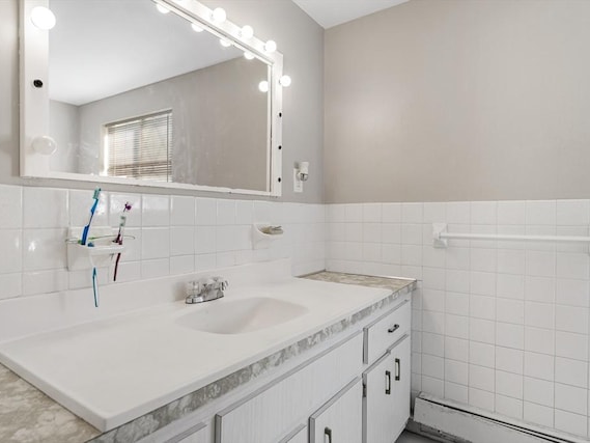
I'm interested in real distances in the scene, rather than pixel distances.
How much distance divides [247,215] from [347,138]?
0.91m

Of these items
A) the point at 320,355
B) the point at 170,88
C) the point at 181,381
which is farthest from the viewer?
the point at 170,88

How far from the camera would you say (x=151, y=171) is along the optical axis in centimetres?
128

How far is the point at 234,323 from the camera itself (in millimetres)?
1361

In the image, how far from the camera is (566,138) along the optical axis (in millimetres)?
1576

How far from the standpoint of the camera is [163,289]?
1.27 m

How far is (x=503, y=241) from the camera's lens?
1.72 metres

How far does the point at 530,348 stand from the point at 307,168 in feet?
4.64

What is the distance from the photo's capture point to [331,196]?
2.26m

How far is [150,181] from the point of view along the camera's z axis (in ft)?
4.16

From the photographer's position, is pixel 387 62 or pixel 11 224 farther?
pixel 387 62

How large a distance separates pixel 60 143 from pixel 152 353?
680 millimetres

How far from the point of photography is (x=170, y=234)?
132 centimetres

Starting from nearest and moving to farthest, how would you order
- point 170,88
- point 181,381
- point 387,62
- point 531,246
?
point 181,381
point 170,88
point 531,246
point 387,62

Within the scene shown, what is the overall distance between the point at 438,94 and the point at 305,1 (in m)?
0.92

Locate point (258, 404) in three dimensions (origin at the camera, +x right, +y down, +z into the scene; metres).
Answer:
(-0.09, 0.44, 0.86)

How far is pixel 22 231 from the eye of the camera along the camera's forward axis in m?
0.94

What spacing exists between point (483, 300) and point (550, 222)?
0.47 m

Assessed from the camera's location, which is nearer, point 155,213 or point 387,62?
point 155,213

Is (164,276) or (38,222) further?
(164,276)

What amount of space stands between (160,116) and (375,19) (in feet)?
4.93

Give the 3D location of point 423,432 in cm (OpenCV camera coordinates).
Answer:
(68, 112, 187)

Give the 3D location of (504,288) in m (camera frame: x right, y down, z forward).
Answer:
(1.02, 0.33, 1.72)
